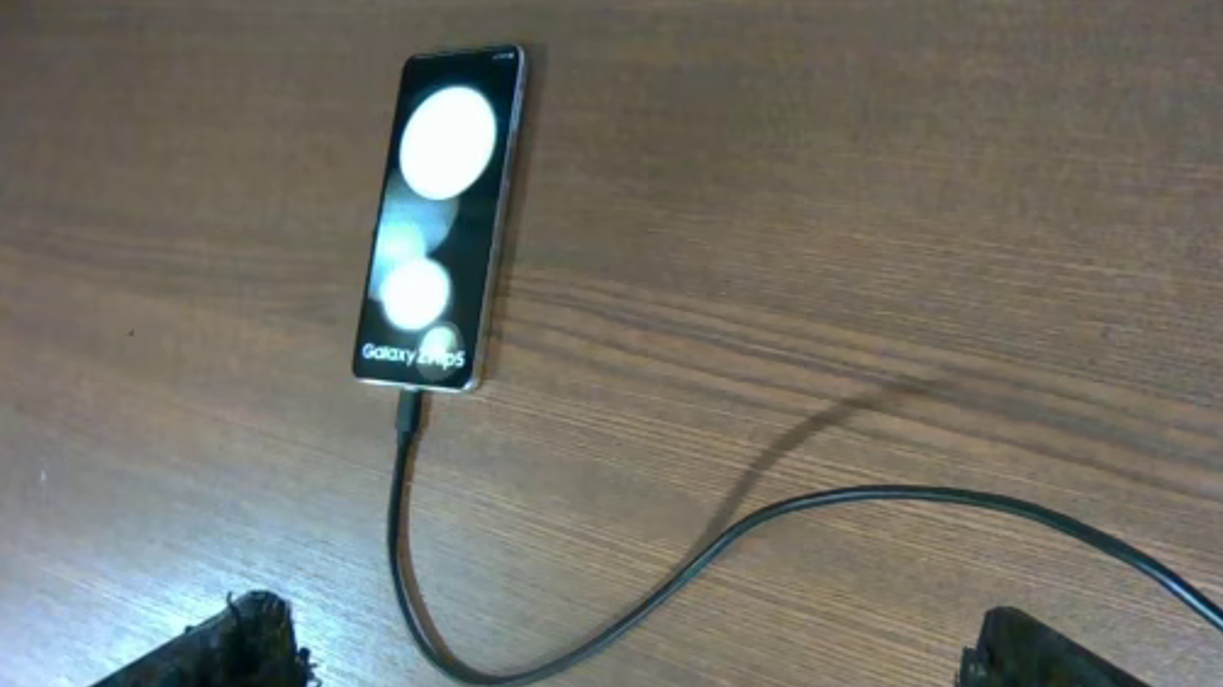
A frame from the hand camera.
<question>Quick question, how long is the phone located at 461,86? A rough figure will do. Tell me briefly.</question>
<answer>Probably 6 inches.</answer>
